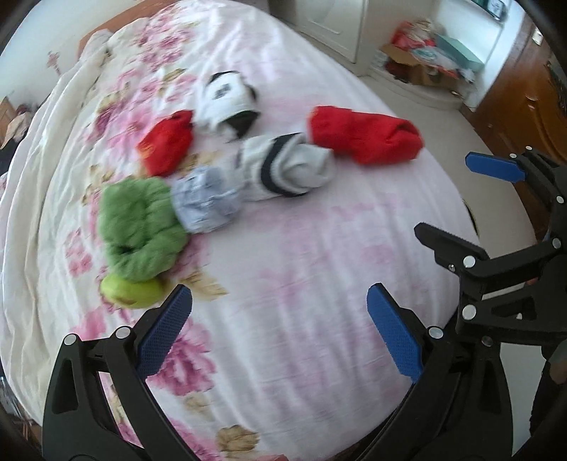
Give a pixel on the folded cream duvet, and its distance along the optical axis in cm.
I can't answer that: there isn't a folded cream duvet in the photo.

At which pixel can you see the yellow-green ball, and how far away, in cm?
(130, 293), 15 centimetres

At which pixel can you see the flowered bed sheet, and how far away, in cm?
(301, 284), 19 centimetres

